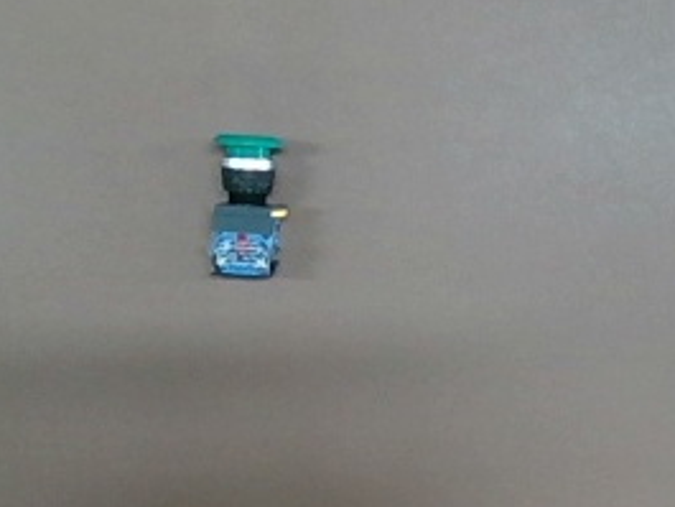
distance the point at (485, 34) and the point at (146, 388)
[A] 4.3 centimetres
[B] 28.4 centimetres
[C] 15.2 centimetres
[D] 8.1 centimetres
B
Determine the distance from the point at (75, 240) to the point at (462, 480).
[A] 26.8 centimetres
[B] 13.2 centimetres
A
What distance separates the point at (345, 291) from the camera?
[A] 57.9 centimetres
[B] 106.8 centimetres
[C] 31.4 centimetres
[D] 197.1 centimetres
A
